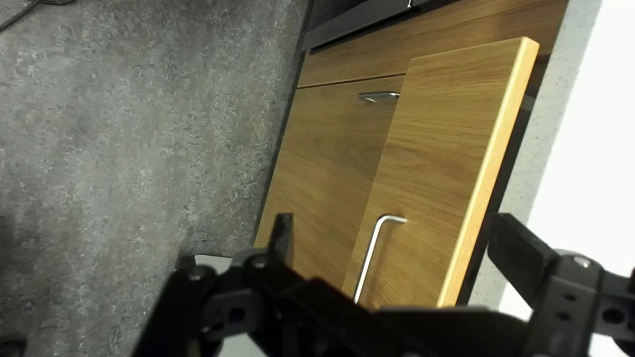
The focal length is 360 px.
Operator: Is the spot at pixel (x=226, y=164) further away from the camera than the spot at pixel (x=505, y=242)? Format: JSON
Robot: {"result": true}
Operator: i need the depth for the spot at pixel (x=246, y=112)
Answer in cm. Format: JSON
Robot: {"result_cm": 106.3}
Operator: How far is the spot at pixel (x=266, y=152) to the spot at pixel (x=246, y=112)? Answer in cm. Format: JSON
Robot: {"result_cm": 13.2}
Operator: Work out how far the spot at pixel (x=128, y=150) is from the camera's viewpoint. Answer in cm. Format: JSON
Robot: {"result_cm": 98.3}
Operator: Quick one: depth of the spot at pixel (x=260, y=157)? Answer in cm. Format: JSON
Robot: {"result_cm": 110.5}
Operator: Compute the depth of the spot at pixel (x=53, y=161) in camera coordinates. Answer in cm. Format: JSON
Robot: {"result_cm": 93.1}
